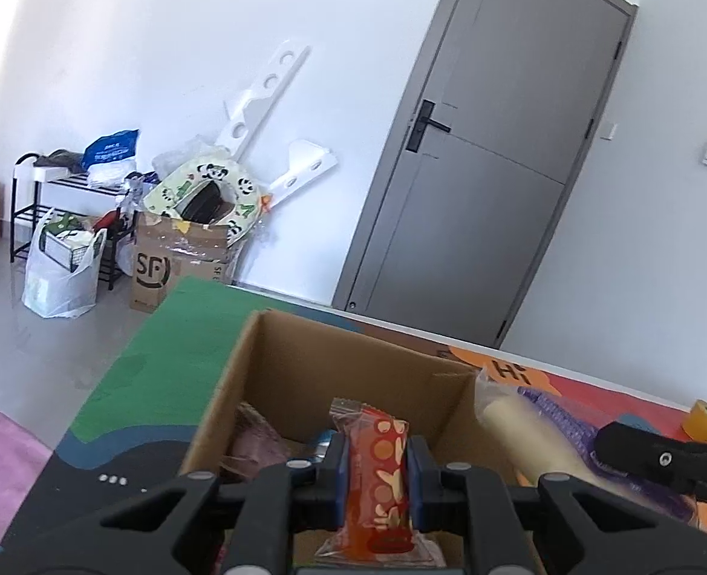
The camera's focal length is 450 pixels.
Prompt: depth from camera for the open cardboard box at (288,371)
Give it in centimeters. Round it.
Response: About 29 centimeters

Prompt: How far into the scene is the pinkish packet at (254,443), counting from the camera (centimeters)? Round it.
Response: About 24 centimeters

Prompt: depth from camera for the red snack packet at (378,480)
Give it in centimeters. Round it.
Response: About 12 centimeters

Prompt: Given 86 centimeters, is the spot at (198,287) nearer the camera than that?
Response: Yep

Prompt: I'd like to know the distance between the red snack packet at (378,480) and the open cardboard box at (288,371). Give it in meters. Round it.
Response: About 0.18 meters

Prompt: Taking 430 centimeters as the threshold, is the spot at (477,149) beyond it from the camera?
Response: Nope

